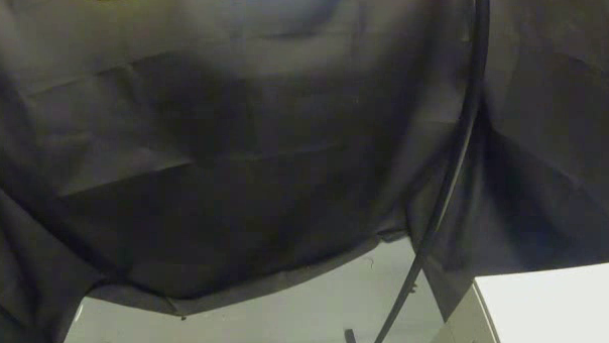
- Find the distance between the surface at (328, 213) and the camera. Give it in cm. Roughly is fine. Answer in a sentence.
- The z-distance from the camera to the surface at (328, 213) is 107 cm.
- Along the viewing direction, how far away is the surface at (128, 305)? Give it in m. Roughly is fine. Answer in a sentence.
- The distance from the camera to the surface at (128, 305) is 0.89 m.
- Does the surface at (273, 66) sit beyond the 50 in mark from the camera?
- no
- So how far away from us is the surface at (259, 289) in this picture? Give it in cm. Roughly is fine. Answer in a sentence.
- The surface at (259, 289) sits 100 cm from the camera.
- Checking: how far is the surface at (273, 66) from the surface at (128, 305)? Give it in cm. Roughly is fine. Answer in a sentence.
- The distance of the surface at (273, 66) from the surface at (128, 305) is about 97 cm.
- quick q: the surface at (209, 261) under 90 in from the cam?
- yes
